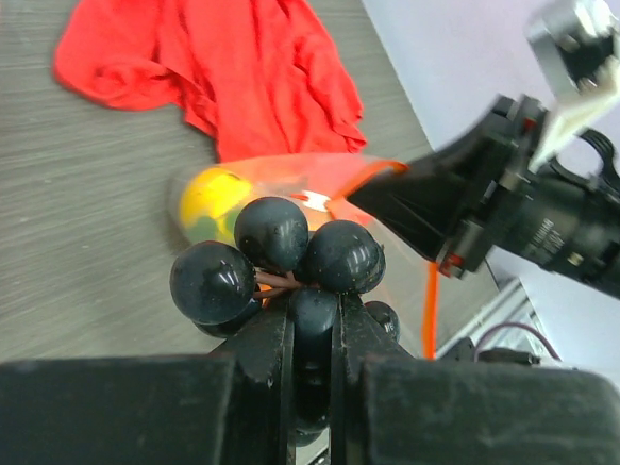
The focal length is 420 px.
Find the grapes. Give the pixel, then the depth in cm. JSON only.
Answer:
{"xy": [296, 258], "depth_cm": 11.3}

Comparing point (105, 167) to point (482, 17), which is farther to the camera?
point (482, 17)

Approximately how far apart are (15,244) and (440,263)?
0.354m

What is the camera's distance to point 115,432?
3.1 cm

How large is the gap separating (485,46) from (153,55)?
51.2 centimetres

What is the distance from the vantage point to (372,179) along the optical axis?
282 millimetres

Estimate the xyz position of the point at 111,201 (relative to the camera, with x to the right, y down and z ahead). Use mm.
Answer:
(-198, -31, 417)

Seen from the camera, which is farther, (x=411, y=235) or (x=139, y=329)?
(x=139, y=329)

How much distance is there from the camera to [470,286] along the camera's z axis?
0.696m

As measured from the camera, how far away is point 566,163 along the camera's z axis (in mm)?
639

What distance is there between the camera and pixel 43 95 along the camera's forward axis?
1.350 ft

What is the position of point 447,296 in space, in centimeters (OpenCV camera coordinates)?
(21.8, 10.1, 65.5)

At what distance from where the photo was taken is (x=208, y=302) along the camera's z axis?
0.105 m

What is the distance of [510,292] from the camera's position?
2.475 ft

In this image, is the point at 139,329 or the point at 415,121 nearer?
the point at 139,329

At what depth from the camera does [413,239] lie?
28.2 centimetres

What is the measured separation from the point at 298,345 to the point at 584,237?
19.5 centimetres

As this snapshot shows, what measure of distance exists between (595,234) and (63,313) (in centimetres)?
40.5
